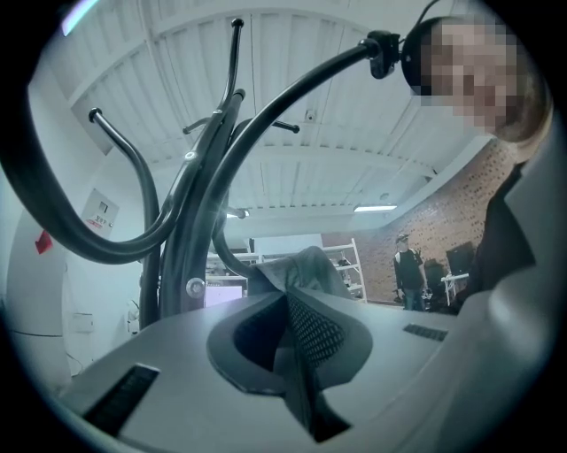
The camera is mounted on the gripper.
depth check: point (349,155) beyond point (387,189)? Reply YES or NO.
Answer:
NO
Point (283,185) or point (320,222): which one is farther away from the camera? Tell me briefly.
Answer:
Probably point (320,222).
What's the range from the camera to point (388,295), in m? Tell me briefly.
Answer:
3.26 m.
Could you figure out which of point (339,168) and point (208,124) is farther away? Answer in a sentence.
Answer:
That's point (339,168).
In three-dimensional space, how far apart are point (339,168) and point (283,185), in m? Tell me briefly.
Answer:
Somewhere around 1.02 m.
